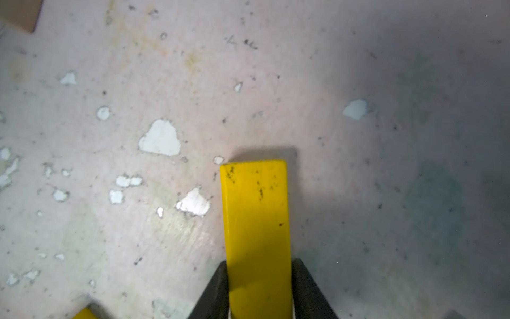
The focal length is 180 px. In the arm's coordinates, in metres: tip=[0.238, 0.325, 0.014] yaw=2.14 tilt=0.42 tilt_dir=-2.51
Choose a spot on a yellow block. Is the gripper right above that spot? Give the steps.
Yellow block: at (256, 210)
Spot straight below the gripper: (257, 266)
Gap right in the image ≈ -0.001 m
Gap up in the image ≈ 0.032 m
Image right, in the arm's axes = (cos(yaw), sin(yaw)) = (cos(2.14), sin(2.14)) = (-0.539, 0.842)
Image up, in the arm's axes = (-sin(yaw), cos(yaw)) = (-0.842, -0.539)
Move = gap right * image right + gap up * image up = -0.001 * (-0.539, 0.842) + 0.032 * (-0.842, -0.539) = (-0.026, -0.018) m
Target = tip + move = (0.238, 0.325) + (-0.026, -0.018) = (0.212, 0.307) m
Distance to move = sqrt((-0.026)^2 + (-0.018)^2) = 0.032 m
Lined up (within 0.02 m)? 0.032 >= 0.02, so no
